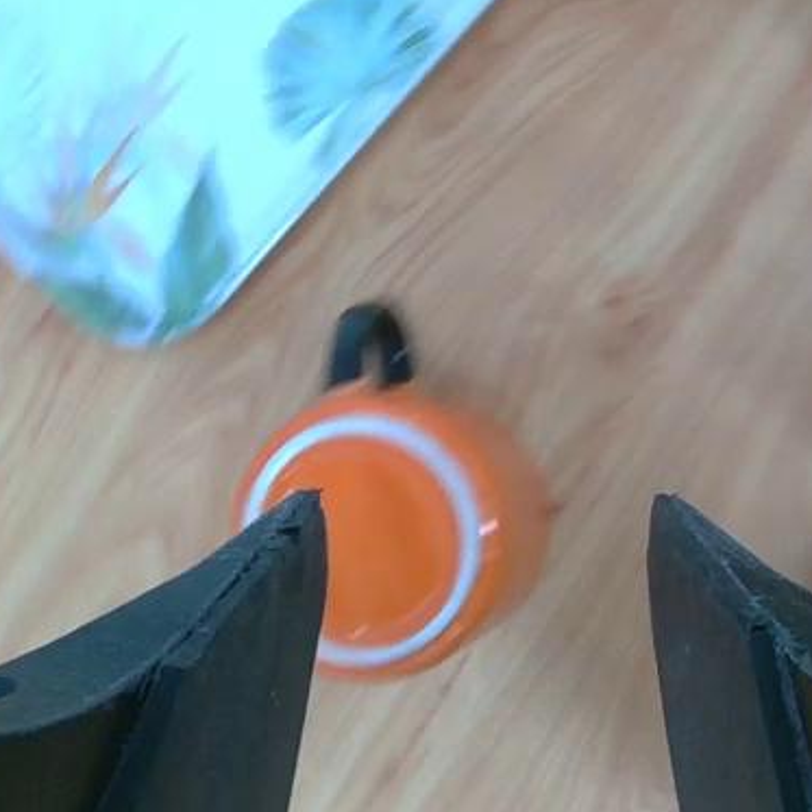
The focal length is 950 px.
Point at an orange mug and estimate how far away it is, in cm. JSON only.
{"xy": [421, 473], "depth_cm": 26.4}
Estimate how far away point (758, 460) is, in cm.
33.0
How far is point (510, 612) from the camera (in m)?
0.321
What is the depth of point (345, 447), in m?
0.268
